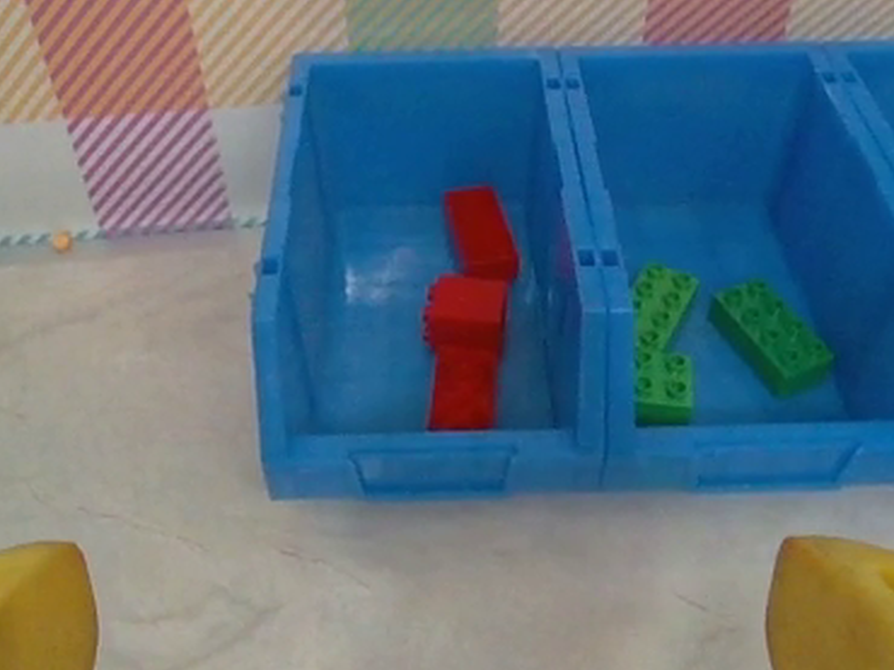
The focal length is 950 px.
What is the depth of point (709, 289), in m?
0.56
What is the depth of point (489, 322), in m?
0.50
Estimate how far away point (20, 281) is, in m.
0.58
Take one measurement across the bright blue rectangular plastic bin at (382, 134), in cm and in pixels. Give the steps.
True size ~ 14.8 cm
Edge pixels: (258, 278), (597, 273)
Size in the image = sqrt((597 - 258)**2 + (278 - 273)**2) = 339 px
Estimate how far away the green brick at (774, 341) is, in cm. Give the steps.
True size ~ 6.7 cm
Edge pixels: (725, 290), (813, 383)
Size in the image = sqrt((813 - 725)**2 + (383 - 290)**2) = 128 px
Distance from the camera = focal length * true size / size in the image = 950 * 6.7 / 128 = 49.7 cm
